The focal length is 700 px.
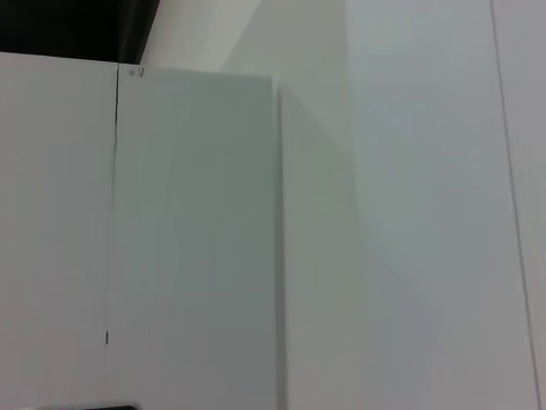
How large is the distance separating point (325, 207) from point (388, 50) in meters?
0.383

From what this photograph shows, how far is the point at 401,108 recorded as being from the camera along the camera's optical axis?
1066 mm

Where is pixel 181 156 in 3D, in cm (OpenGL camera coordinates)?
(-21.6, 11.3, -164.0)

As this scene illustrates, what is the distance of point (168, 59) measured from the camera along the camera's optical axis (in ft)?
10.152

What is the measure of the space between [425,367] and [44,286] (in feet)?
2.910

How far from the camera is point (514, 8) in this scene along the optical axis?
2.754ft

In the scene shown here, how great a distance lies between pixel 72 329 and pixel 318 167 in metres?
0.629

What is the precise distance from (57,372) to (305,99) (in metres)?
0.786

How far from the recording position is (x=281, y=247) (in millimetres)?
1627

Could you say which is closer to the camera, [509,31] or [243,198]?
[509,31]

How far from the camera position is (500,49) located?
86.0 centimetres

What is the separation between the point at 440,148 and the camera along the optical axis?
38.07 inches

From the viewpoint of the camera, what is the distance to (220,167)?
1.652 metres

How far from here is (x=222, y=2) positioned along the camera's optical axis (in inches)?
89.70

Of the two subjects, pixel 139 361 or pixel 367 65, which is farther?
pixel 139 361

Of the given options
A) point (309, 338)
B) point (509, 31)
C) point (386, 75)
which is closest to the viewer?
point (509, 31)

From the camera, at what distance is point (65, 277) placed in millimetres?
1527

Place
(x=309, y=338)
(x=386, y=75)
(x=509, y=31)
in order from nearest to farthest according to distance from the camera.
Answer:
(x=509, y=31)
(x=386, y=75)
(x=309, y=338)

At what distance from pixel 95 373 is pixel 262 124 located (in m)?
0.684

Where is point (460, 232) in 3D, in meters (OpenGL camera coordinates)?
(0.244, -0.035, -0.912)

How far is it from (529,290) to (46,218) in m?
1.093

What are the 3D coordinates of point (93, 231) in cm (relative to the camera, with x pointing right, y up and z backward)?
(-40.0, -5.8, -156.1)

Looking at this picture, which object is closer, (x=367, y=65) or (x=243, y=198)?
(x=367, y=65)
